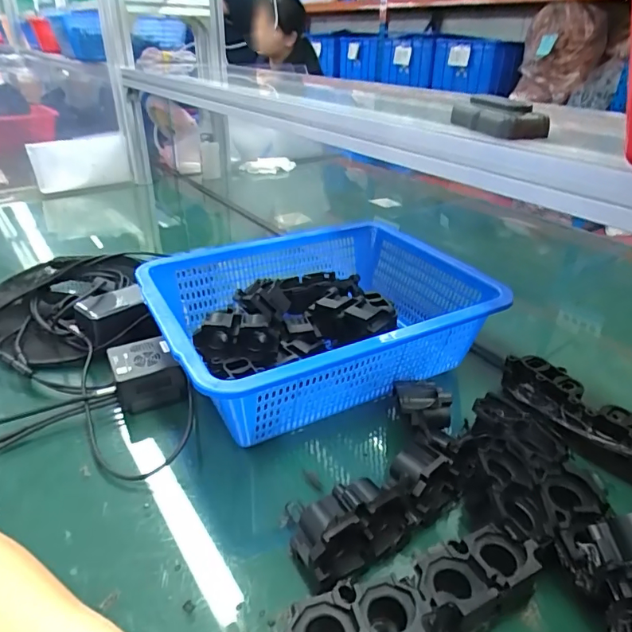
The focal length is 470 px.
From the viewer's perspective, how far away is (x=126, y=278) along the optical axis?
31.14 inches

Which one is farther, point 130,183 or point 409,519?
point 130,183

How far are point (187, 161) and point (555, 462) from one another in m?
1.628

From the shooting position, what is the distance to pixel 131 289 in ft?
2.310

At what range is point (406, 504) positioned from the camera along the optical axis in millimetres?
417

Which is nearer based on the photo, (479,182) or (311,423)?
(479,182)

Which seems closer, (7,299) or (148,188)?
(7,299)

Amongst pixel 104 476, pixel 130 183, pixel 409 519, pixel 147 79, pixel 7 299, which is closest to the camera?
pixel 409 519

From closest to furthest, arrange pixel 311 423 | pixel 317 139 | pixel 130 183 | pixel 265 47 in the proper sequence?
pixel 311 423 < pixel 130 183 < pixel 317 139 < pixel 265 47

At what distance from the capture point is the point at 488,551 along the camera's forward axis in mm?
377

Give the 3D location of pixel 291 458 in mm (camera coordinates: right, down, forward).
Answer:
(-27, 158, 524)

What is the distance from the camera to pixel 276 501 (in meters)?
0.533

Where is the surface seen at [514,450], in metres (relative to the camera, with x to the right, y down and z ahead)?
(0.188, 0.127, 0.449)

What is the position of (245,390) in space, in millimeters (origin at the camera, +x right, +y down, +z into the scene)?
(-62, 65, 414)

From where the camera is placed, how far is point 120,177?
62.07 inches

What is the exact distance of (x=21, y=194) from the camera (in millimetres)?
1450

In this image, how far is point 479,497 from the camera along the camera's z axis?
427mm

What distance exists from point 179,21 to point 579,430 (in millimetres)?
1605

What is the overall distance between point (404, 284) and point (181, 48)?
137.2 cm

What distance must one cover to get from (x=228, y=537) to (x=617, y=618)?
1.228 ft

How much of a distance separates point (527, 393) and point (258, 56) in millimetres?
1862

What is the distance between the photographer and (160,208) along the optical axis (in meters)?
2.072

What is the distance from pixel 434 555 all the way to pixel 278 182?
1.539 meters
